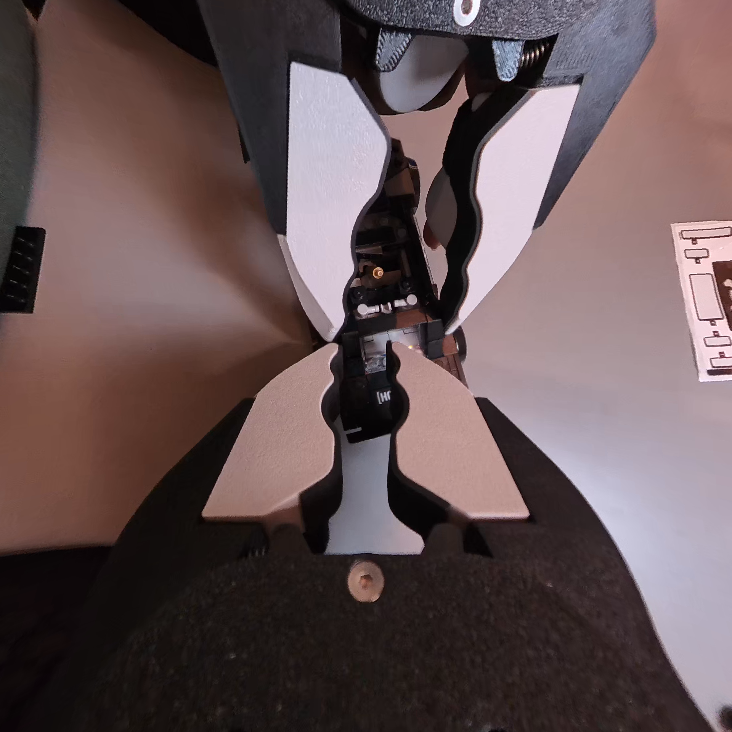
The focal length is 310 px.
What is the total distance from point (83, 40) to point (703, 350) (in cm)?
43.4

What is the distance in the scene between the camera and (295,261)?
10.2 centimetres

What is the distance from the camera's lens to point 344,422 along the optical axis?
0.474 ft

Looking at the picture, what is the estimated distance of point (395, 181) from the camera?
159mm

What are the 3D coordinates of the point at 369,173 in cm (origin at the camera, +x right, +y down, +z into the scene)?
(0.1, -5.5, 8.7)

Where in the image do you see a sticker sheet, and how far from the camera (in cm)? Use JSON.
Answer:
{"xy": [703, 300], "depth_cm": 20.1}

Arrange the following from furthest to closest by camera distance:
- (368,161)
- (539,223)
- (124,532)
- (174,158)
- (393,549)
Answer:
1. (174,158)
2. (393,549)
3. (539,223)
4. (368,161)
5. (124,532)

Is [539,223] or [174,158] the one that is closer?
[539,223]

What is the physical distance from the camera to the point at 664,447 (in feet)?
0.61

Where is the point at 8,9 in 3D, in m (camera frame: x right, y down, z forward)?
(-0.186, -0.186, 0.160)

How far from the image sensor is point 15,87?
0.16 m

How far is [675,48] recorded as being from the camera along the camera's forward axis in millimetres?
233

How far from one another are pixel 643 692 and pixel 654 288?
0.24 metres

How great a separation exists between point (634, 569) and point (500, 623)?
199 millimetres

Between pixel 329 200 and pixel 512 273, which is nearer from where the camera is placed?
pixel 329 200

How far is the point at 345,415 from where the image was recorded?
144 mm

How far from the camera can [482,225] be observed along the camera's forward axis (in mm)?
105

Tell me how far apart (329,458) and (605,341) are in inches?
7.92
